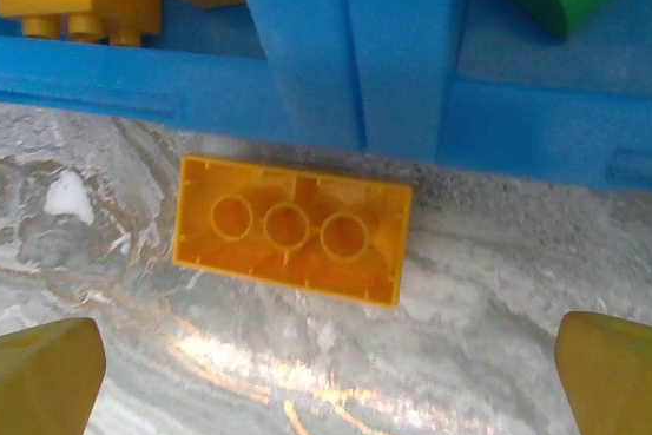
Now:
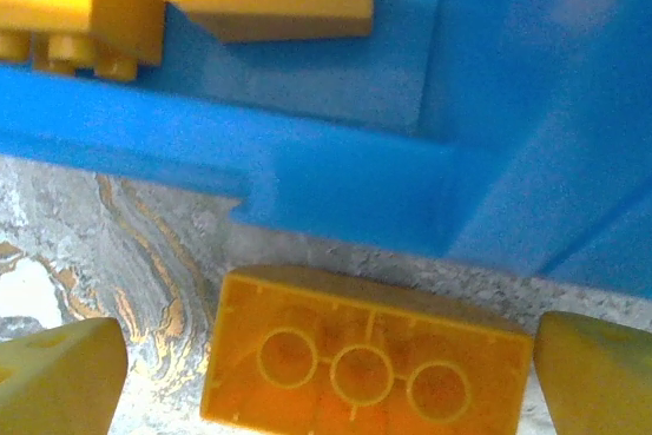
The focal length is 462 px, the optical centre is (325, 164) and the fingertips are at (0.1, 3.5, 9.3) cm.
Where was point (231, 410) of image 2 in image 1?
[194, 256]
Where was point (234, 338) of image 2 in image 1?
[192, 204]
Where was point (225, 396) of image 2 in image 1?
[190, 246]
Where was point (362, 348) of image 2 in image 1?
[285, 206]
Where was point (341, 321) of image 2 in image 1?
[269, 187]
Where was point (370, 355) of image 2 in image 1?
[291, 211]
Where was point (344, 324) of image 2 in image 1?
[271, 189]
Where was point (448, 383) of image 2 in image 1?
[352, 230]
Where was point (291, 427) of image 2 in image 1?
[239, 267]
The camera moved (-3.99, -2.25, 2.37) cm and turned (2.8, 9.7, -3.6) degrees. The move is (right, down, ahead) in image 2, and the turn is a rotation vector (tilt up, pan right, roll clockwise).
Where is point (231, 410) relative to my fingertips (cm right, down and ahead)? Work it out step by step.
In image 1: (194, 256)
Lens distortion: small
With the camera's turn undone = (194, 256) rotated by (-2.8, -9.7, 3.6) degrees = (95, 275)
Parallax in x = 95 - 231 = -136 px
Pixels from centre = 95 - 325 = -230 px
Depth = (focal length * move right - pixels from centre * move ahead) / parallax = (462 * (-3.99) - (-230) * 2.37) / (-136) = (-1843.38 - (-545.1)) / (-136) = -1298.28 / (-136) = 9.5 cm
Right of the camera = (x - centre x) * depth / focal length = (231 - 325) * 9.5 / 462 = -1.9 cm
Down from the camera = (y - centre y) * depth / focal length = (410 - 164) * 9.5 / 462 = 5.1 cm
Offset = (right, down, depth) - fingertips = (-1.9, 5.1, 9.5) - (0.1, 3.5, 9.3) = (-2.0, 1.6, 0.2) cm
Would closing now pinch that exact spot? maybe
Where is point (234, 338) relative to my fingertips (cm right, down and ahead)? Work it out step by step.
In image 1: (192, 204)
Lens distortion: small
With the camera's turn undone = (192, 204) rotated by (-2.8, -9.7, 3.6) degrees = (98, 219)
Parallax in x = 98 - 234 = -136 px
Pixels from centre = 98 - 325 = -227 px
Depth = (focal length * move right - pixels from centre * move ahead) / parallax = (462 * (-3.99) - (-227) * 2.37) / (-136) = (-1843.38 - (-537.99)) / (-136) = -1305.39 / (-136) = 9.6 cm
Right of the camera = (x - centre x) * depth / focal length = (234 - 325) * 9.6 / 462 = -1.9 cm
Down from the camera = (y - centre y) * depth / focal length = (338 - 164) * 9.6 / 462 = 3.6 cm
Offset = (right, down, depth) - fingertips = (-1.9, 3.6, 9.6) - (0.1, 3.5, 9.3) = (-2.0, 0.1, 0.3) cm
Would closing now pinch that exact spot? maybe
